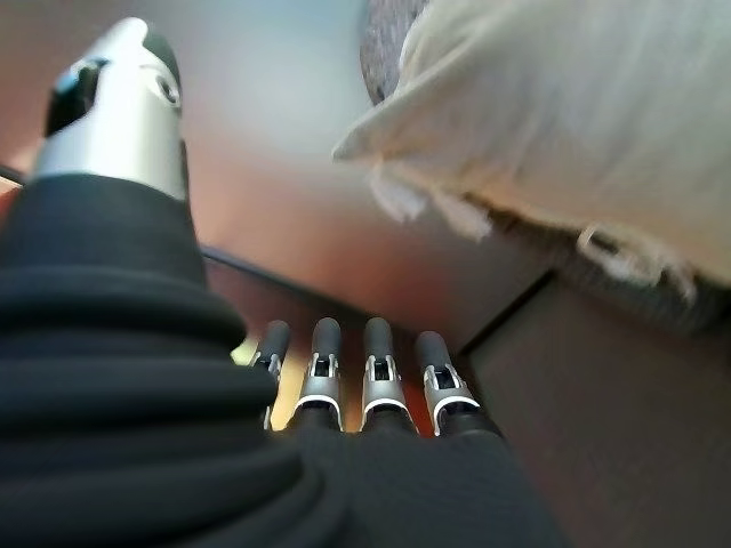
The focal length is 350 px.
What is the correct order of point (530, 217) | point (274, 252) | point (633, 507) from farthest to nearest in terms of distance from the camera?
point (274, 252) → point (633, 507) → point (530, 217)

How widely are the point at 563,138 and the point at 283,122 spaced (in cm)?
66.4

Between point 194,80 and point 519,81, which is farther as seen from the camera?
point 194,80

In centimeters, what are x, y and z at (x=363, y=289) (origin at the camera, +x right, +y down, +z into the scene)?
(7.0, 10.7, 104.7)

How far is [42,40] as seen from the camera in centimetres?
75.0

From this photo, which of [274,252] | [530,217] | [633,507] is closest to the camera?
[530,217]

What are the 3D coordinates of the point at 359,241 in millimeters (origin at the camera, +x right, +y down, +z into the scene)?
(52, -32, 963)

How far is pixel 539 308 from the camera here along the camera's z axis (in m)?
1.029

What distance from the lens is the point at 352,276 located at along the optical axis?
102.4 centimetres

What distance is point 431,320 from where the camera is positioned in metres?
1.094

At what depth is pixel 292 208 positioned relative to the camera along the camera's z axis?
3.019 feet

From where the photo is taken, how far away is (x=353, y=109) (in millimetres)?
783

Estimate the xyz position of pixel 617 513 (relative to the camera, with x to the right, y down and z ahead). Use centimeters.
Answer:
(51.0, 47.8, 67.0)

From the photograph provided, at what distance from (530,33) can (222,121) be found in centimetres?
72.7

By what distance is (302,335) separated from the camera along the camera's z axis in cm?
91.3

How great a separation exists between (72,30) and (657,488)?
4.583ft

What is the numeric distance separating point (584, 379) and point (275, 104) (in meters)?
0.937

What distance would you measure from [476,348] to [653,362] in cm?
46.4

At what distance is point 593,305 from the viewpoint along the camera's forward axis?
90.1cm

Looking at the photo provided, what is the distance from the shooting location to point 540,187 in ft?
0.925

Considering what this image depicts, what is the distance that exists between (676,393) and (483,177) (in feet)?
2.352

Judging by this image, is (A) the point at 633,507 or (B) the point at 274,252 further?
(B) the point at 274,252

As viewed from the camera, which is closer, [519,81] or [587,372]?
[519,81]
